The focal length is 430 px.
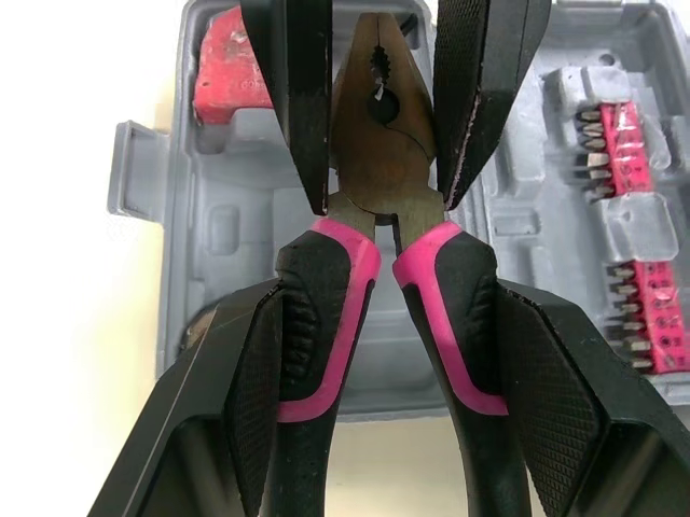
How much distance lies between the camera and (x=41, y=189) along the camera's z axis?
0.631 feet

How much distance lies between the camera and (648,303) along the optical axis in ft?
0.571

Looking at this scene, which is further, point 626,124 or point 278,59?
point 626,124

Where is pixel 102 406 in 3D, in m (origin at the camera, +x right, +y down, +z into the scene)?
(-0.097, 0.061, 0.168)

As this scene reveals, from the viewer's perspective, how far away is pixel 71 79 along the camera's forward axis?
20.8 cm

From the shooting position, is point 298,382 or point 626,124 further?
point 626,124

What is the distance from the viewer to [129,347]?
0.571 feet

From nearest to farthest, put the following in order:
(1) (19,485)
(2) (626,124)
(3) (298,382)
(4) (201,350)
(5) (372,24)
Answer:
(4) (201,350), (3) (298,382), (5) (372,24), (1) (19,485), (2) (626,124)

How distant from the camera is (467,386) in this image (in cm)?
8.8

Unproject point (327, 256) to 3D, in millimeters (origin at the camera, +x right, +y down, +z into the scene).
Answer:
(-4, 0, 94)

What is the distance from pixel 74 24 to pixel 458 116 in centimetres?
23.0

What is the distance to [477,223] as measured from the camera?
0.179m

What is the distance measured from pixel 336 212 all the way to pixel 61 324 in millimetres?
144

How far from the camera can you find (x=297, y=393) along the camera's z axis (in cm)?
8.9

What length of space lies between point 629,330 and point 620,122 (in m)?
0.097

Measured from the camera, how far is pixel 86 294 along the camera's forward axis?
180 millimetres

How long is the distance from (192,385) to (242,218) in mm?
131

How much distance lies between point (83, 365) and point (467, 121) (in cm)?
17.5

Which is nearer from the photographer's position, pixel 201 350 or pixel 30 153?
pixel 201 350

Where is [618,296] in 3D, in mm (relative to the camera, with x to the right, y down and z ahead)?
(120, 18, 183)

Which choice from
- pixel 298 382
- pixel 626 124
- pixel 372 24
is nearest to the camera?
pixel 298 382

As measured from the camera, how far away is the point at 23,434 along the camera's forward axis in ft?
0.542

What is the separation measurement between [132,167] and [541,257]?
177mm
